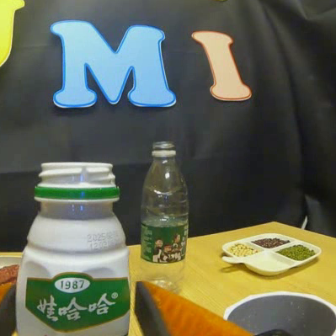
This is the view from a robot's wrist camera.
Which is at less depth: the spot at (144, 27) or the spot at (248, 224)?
The spot at (144, 27)
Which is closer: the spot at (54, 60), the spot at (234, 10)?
The spot at (54, 60)
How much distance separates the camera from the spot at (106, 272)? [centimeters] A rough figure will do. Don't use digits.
Eleven centimetres
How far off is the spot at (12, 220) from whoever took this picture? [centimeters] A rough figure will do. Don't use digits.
Fifty-four centimetres
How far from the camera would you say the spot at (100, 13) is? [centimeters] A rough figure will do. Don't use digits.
Sixty-six centimetres
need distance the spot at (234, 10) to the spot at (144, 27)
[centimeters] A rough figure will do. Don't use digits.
Forty-seven centimetres
